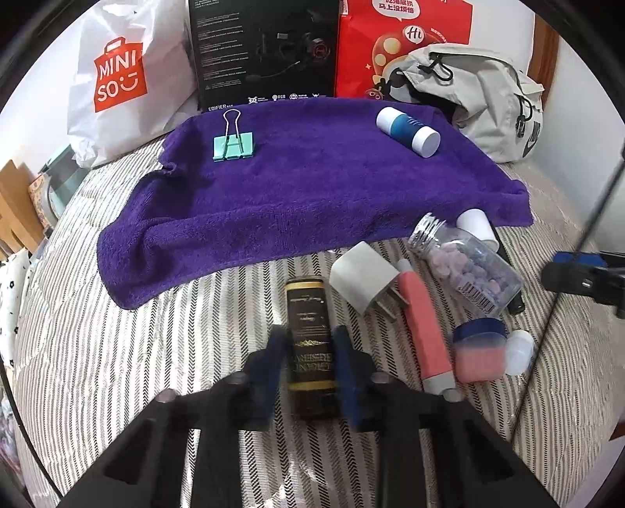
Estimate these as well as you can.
> Is the white charger plug @ x=361, y=279 or the purple towel @ x=312, y=187 the nearer one? Answer in a sentence.
Between the purple towel @ x=312, y=187 and the white charger plug @ x=361, y=279, the nearer to the camera turns out to be the white charger plug.
> Next: the spot at pixel x=176, y=177 or the pink tube @ x=424, y=332, which is closer to the camera? Answer in a sentence.
Between the pink tube @ x=424, y=332 and the spot at pixel x=176, y=177, the nearer to the camera turns out to be the pink tube @ x=424, y=332.
> Can you tell me which is farther away, the striped bedcover @ x=117, y=351 or the teal binder clip @ x=234, y=145? Answer in a sentence.
Out of the striped bedcover @ x=117, y=351 and the teal binder clip @ x=234, y=145, the one further from the camera is the teal binder clip.
> How far away does the blue-and-white bottle @ x=408, y=131 sit from the point where this was shot? Answer in a sentence.
Relative to the camera, the blue-and-white bottle @ x=408, y=131 sits at a depth of 21.5 centimetres.
> What's the range from the camera to the black-and-gold box @ x=310, y=312? Answer in a sentence.
The distance from the camera to the black-and-gold box @ x=310, y=312 is 12.4 centimetres.
> Is the spot at pixel x=360, y=233 or is the spot at pixel x=160, y=230 the farther one from the camera? Answer in a sentence.
Of the spot at pixel x=360, y=233 and the spot at pixel x=160, y=230, the more distant from the viewpoint is the spot at pixel x=360, y=233.
> Which one is more in the foreground, the spot at pixel x=343, y=250 or the spot at pixel x=344, y=434? Answer in a sentence.
Of the spot at pixel x=343, y=250 and the spot at pixel x=344, y=434, the lower depth value goes to the spot at pixel x=344, y=434.
